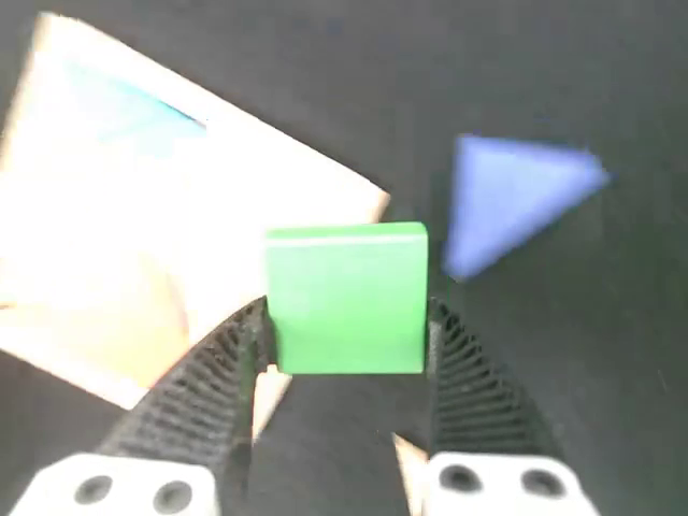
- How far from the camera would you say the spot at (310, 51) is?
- ~6.9 in
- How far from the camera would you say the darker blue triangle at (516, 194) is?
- ~6.8 in
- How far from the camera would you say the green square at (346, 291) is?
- ~4.8 in
